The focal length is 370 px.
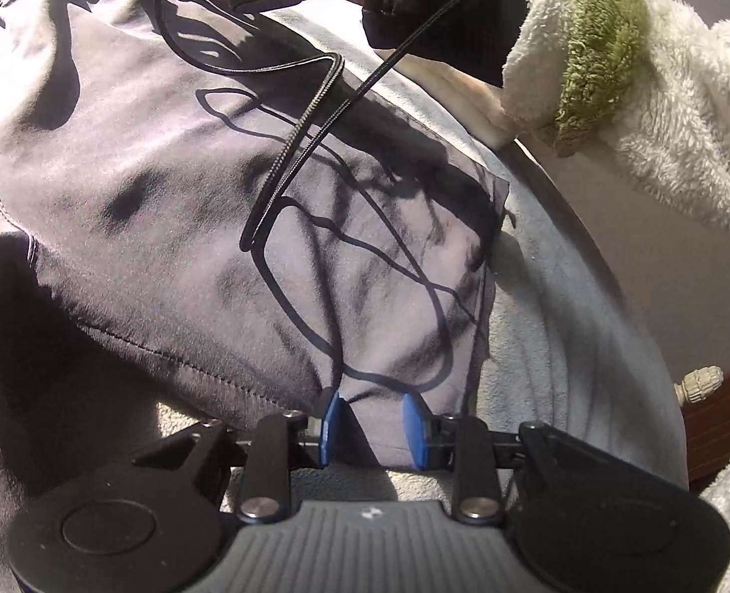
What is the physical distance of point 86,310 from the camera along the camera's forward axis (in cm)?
9.7

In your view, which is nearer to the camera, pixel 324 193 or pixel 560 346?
pixel 324 193

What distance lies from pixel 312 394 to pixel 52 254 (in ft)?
0.37

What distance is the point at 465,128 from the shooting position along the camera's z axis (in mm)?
447

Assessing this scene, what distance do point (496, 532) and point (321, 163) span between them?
8.05 inches

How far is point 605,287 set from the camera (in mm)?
473

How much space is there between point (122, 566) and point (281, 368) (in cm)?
10.4

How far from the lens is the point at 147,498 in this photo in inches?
2.11

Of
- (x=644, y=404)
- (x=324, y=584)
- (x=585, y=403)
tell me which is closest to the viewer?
(x=324, y=584)

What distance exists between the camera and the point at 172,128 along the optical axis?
15.7cm

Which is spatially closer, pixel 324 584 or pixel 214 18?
pixel 324 584

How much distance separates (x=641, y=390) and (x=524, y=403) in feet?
1.07

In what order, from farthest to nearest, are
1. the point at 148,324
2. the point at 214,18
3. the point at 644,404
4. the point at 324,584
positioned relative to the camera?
1. the point at 644,404
2. the point at 214,18
3. the point at 148,324
4. the point at 324,584

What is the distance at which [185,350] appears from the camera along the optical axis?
116mm

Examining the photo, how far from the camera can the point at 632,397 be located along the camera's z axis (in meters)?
0.38

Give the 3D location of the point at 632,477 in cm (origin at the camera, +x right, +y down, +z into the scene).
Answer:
(5.6, 3.7, 5.6)

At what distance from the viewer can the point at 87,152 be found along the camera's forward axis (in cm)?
12.3

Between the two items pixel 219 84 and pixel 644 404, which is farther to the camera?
pixel 644 404

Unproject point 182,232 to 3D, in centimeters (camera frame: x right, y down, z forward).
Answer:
(-7.6, -2.7, 13.9)

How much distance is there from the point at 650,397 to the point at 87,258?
2.092ft

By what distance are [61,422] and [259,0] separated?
10.49 inches

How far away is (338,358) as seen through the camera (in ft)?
0.53

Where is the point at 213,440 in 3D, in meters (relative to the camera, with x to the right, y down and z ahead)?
(-0.038, 0.036, 0.083)
